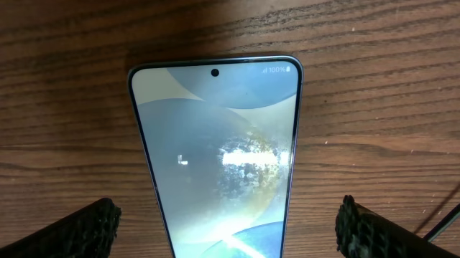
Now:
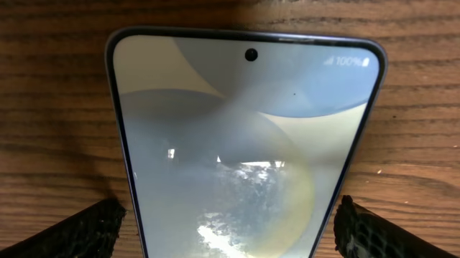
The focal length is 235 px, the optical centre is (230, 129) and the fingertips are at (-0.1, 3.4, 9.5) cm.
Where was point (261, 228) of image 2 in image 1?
[244, 190]
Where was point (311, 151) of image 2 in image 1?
[267, 131]
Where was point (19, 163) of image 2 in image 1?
[74, 159]
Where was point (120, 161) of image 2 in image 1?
[141, 151]
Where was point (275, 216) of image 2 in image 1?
[252, 180]
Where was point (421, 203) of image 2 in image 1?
[365, 164]
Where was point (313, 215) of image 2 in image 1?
[280, 177]
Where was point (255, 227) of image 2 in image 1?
[239, 190]
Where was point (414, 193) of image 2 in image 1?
[357, 157]
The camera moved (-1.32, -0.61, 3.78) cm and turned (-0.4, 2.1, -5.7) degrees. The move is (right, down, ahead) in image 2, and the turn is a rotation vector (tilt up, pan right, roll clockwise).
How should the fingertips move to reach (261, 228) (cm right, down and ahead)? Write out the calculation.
In image 1: (244, 190)
Lens distortion: small
With the camera's turn undone = (244, 190) rotated by (0.4, -2.1, 5.7) degrees = (229, 189)
Parallax in y = 189 - 228 = -39 px
Pixels from centre = 189 - 129 = 60 px
Depth = (focal length * move down - pixels from centre * move ahead) / parallax = (235 * (-0.61) - 60 * 3.78) / (-39) = (-143.35 - 226.8) / (-39) = -370.15 / (-39) = 9.5 cm
Right of the camera = (x - centre x) * depth / focal length = (261 - 230) * 9.5 / 235 = 1.3 cm
Down from the camera = (y - centre y) * depth / focal length = (228 - 129) * 9.5 / 235 = 4.0 cm
From the fingertips = (right, down, depth) - fingertips = (1.3, 4.0, 9.5) - (-0.1, 3.4, 9.5) = (1.4, 0.6, 0.0) cm
Between the fingers? yes
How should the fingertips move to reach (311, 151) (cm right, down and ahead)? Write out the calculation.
In image 1: (267, 131)
Lens distortion: small
With the camera's turn undone = (267, 131) rotated by (0.4, -2.1, 5.7) degrees = (258, 133)
Parallax in x = 258 - 311 = -53 px
Pixels from centre = 258 - 230 = 28 px
Depth = (focal length * move right - pixels from centre * move ahead) / parallax = (235 * (-1.32) - 28 * 3.78) / (-53) = (-310.2 - 105.84) / (-53) = -416.04 / (-53) = 7.8 cm
Right of the camera = (x - centre x) * depth / focal length = (311 - 230) * 7.8 / 235 = 2.7 cm
Down from the camera = (y - centre y) * depth / focal length = (151 - 129) * 7.8 / 235 = 0.7 cm
From the fingertips = (right, down, depth) - fingertips = (2.7, 0.7, 7.8) - (-0.1, 3.4, 9.5) = (2.8, -2.7, -1.7) cm
Between the fingers? no
